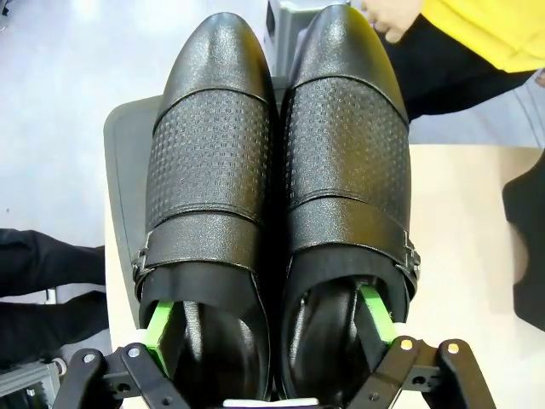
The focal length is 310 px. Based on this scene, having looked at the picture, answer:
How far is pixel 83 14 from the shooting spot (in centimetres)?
145.9

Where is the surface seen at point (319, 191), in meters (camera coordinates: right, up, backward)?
(0.019, 0.007, -0.124)

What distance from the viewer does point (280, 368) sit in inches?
4.91

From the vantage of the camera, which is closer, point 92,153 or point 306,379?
point 306,379

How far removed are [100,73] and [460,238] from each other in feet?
5.553

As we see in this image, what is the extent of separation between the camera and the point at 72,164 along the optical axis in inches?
49.74

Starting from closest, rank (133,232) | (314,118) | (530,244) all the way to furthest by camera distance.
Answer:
(314,118) → (133,232) → (530,244)

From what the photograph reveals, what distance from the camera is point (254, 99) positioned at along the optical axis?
0.142 metres

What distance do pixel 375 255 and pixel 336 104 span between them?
2.69 inches

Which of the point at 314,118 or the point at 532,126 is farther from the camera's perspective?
the point at 532,126

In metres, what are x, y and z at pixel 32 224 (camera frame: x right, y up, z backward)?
(-1.213, -0.078, -1.231)

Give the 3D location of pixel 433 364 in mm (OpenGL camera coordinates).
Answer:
(56, -54, -87)

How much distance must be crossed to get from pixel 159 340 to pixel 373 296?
0.084m

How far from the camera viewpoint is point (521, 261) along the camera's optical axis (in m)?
0.290

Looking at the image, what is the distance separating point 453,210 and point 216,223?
0.293 metres

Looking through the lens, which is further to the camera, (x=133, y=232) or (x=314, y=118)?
(x=133, y=232)

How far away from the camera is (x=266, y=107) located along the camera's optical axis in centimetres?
14.6

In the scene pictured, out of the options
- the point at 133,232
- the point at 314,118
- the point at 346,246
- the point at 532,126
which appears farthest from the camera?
the point at 532,126

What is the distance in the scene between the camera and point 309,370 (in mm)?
125

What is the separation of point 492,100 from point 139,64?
5.752 feet

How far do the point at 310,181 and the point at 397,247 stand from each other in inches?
1.76

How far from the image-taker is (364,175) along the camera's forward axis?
0.407ft

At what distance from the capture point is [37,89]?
4.491 ft
